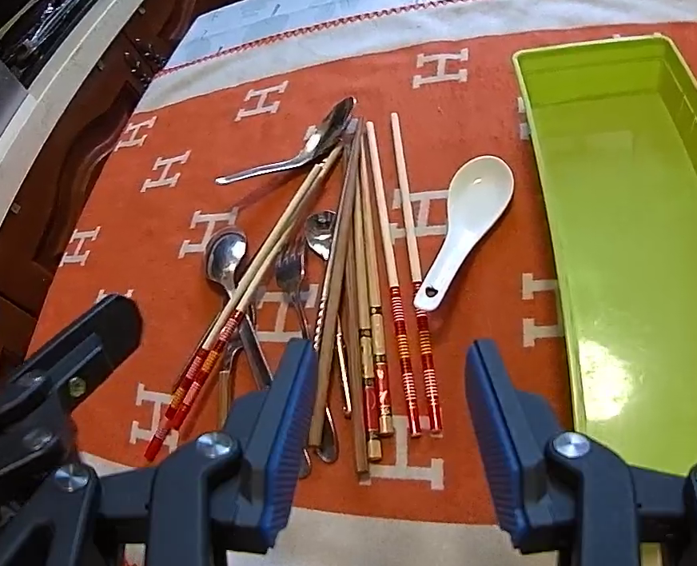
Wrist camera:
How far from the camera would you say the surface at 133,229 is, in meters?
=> 0.42 m.
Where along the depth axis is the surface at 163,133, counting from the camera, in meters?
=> 0.48 m.
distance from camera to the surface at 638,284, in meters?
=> 0.24 m.
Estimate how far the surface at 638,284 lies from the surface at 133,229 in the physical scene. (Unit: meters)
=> 0.41 m.
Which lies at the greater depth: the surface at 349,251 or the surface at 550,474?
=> The surface at 349,251.
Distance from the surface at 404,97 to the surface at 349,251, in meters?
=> 0.15 m.
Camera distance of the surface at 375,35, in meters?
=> 0.43 m.
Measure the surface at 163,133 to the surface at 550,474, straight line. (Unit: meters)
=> 0.51 m.
